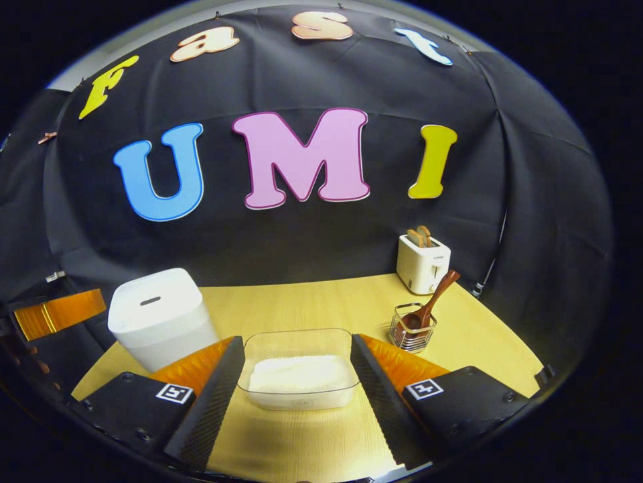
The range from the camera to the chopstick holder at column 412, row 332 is 14.8 in.
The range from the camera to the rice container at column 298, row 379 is 12.9 in.
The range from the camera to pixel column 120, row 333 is 8.7 in.
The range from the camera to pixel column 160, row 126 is 15.4 in.
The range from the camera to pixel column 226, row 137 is 18.1 in.
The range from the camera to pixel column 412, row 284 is 26.0 in.
